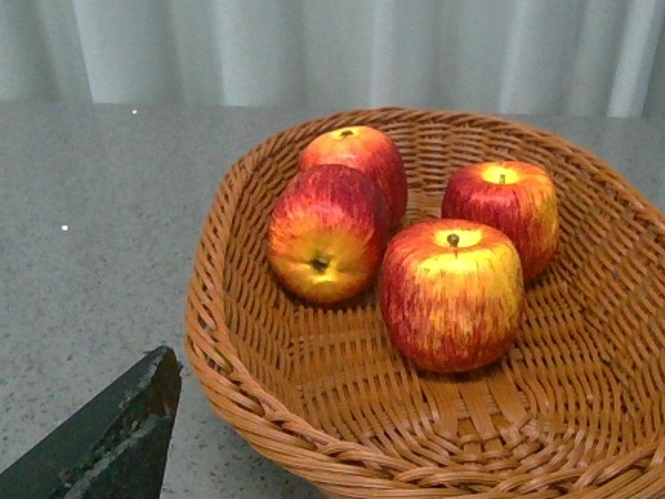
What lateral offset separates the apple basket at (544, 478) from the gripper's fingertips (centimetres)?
right 4.2
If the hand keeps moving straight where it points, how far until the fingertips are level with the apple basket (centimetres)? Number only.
4.1
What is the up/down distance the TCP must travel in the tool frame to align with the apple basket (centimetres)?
down 8.4
